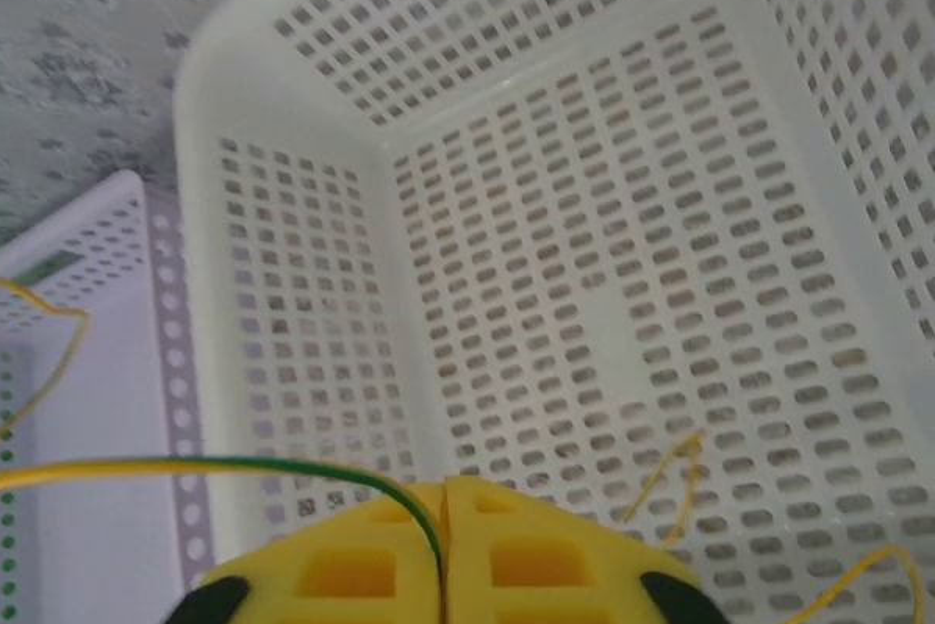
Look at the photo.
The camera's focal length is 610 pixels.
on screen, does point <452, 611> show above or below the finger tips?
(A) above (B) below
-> (B) below
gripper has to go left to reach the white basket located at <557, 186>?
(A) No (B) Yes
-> (A) No
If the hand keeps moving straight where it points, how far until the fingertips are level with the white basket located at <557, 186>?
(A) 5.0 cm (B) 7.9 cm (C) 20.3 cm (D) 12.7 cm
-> (C) 20.3 cm
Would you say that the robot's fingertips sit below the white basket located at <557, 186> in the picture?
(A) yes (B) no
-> (A) yes
